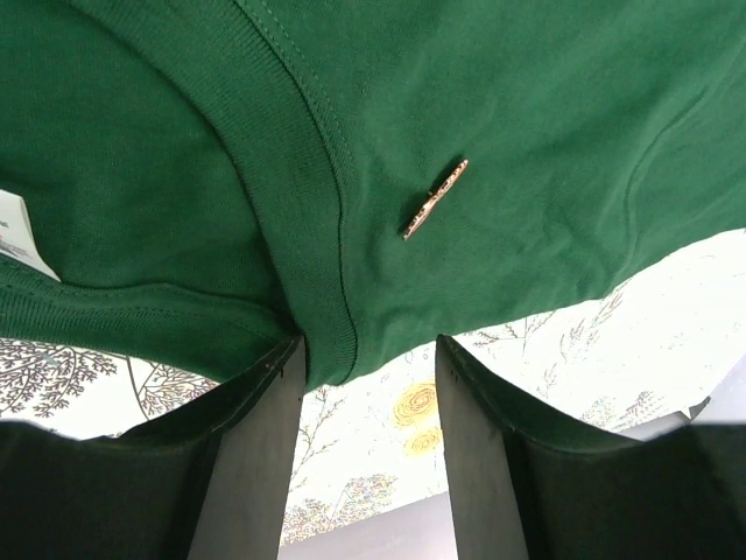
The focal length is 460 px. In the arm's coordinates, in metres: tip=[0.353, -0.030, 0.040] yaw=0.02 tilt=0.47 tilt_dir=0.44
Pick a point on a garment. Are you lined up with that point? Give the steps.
Garment: at (222, 163)
Going straight down, the gripper lands at: (346, 308)
Offset right in the picture ~ -0.031 m
Offset up in the picture ~ 0.057 m
Picture right, in the arm's axes = (cos(yaw), sin(yaw)) = (cos(0.02), sin(0.02)) = (1.000, 0.020)
Picture up, in the arm's axes = (-sin(yaw), cos(yaw)) = (-0.020, 1.000)
Move = offset right * picture right + offset up * picture up = -0.031 * (1.000, 0.020) + 0.057 * (-0.020, 1.000) = (-0.032, 0.056) m
New position = tip + move = (0.353, -0.030) + (-0.032, 0.056) = (0.321, 0.026) m
Distance to move = sqrt((-0.032)**2 + 0.056**2) = 0.064 m
Lined up (within 0.02 m)? 0.064 >= 0.02, so no
